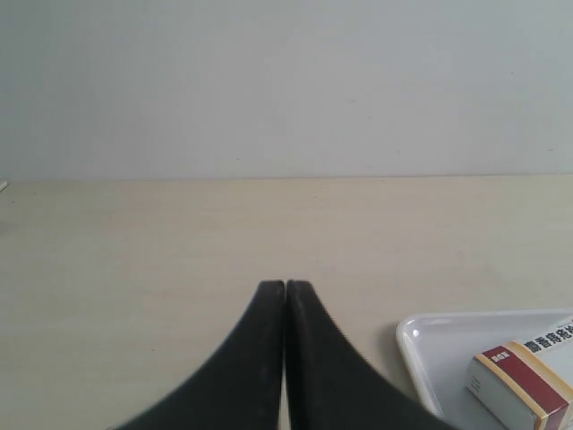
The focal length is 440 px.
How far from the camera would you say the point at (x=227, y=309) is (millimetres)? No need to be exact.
421
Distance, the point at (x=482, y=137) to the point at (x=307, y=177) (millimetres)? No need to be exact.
273
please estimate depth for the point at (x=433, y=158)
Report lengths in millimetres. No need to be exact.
692
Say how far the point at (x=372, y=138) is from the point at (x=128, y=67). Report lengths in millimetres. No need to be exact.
358
